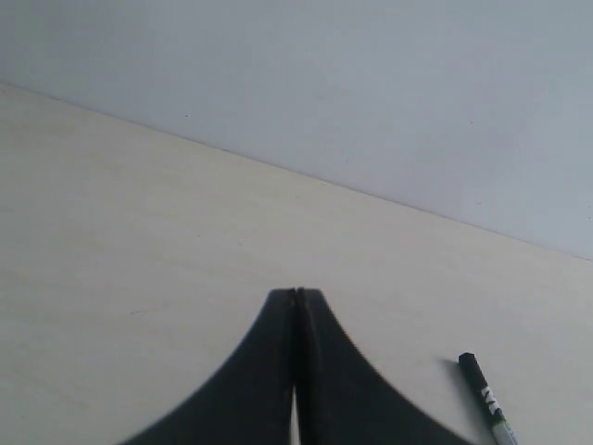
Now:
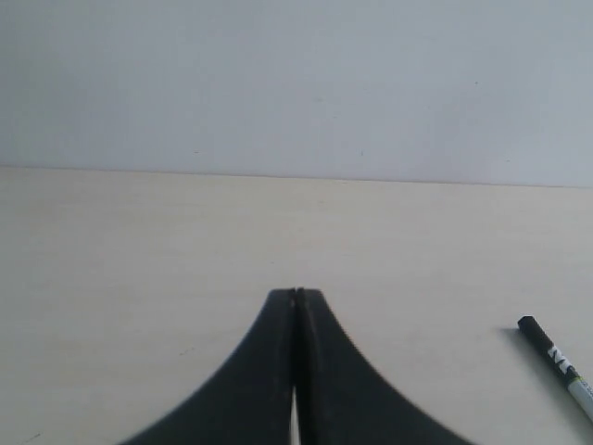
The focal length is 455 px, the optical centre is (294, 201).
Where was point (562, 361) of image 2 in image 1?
[493, 402]
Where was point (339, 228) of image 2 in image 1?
[310, 228]
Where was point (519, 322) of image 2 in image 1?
[460, 356]
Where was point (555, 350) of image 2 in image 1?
[488, 391]
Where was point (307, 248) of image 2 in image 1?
[275, 240]
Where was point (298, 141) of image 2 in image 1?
[289, 133]
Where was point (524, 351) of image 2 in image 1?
[459, 385]
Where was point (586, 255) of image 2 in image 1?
[529, 308]
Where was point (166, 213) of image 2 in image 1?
[141, 170]
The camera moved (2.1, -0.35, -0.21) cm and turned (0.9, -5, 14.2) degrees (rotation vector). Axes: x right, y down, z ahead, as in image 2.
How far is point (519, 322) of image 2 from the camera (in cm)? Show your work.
In image 1: (460, 356)
Lens distortion: small
Corrected for the turn = (460, 356) rotated by (-0.9, 5, -14.2) degrees = (543, 318)
Parallax in x = 543 - 519 = 24 px
Pixels from centre = 543 - 294 = 249 px
Depth = (focal length * move right - pixels from centre * move ahead) / parallax = (455 * 2.1 - 249 * (-0.21)) / 24 = (955.5 - (-52.29)) / 24 = 1007.79 / 24 = 42.0 cm
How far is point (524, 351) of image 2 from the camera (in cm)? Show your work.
In image 1: (459, 385)
Lens distortion: small
Corrected for the turn = (459, 385) rotated by (-0.9, 5, -14.2) degrees = (550, 348)
Parallax in x = 550 - 524 = 26 px
Pixels from centre = 550 - 294 = 256 px
Depth = (focal length * move right - pixels from centre * move ahead) / parallax = (455 * 2.1 - 256 * (-0.21)) / 26 = (955.5 - (-53.76)) / 26 = 1009.26 / 26 = 38.8 cm
